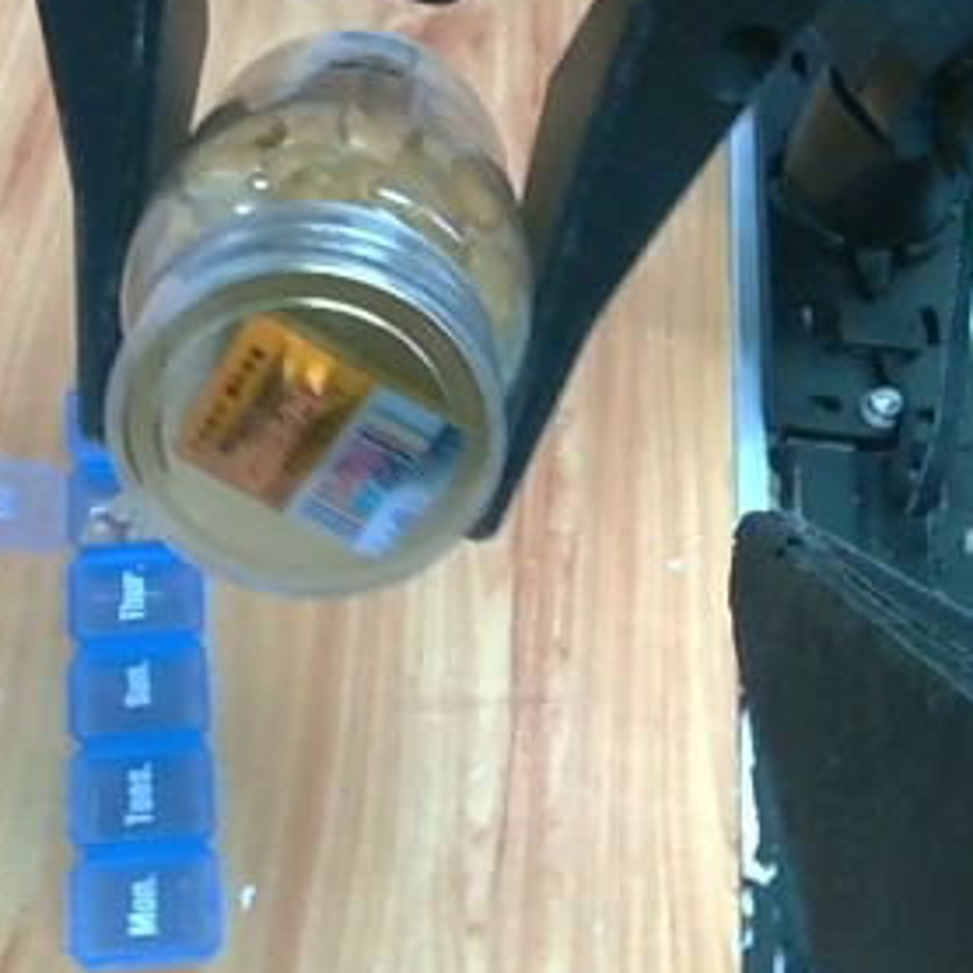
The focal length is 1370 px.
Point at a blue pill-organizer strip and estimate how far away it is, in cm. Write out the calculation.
Location: (145, 908)
Endpoints: (69, 684), (209, 683)
Apparent span = √((209 - 69)² + (684 - 683)²) = 140 px
Real span ≈ 3.9 cm
Depth = focal length · real span / apparent span = 1370 · 3.9 / 140 = 38.2 cm
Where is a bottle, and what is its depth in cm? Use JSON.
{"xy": [330, 250], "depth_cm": 13.2}
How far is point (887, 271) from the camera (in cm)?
46.9
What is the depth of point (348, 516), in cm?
14.0
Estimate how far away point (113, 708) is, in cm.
37.9
